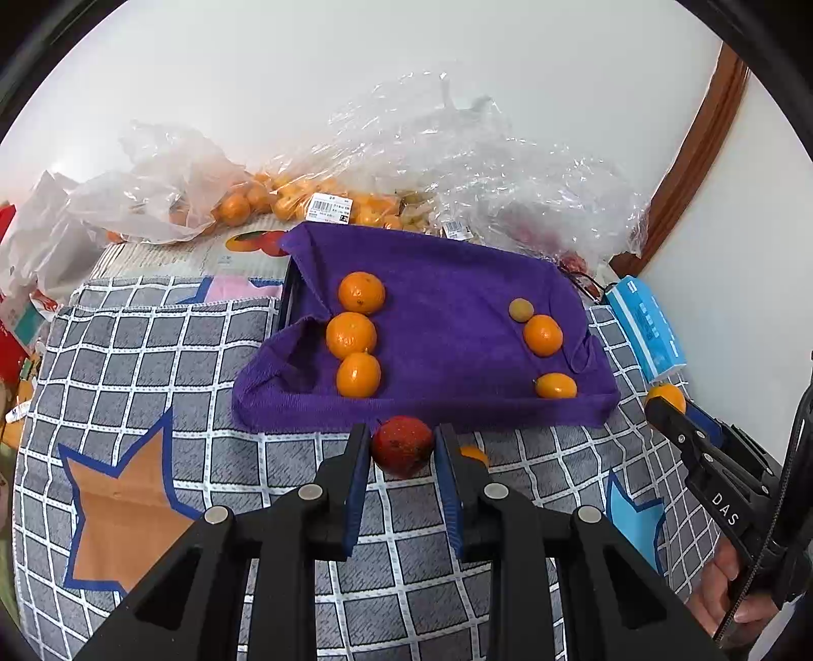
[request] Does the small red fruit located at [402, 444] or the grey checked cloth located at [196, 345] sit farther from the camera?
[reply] grey checked cloth
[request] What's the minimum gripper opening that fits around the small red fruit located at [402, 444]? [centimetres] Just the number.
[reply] 2.2
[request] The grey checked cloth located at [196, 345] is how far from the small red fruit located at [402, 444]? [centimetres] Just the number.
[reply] 21.3
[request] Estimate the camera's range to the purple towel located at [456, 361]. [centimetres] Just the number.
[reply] 28.2
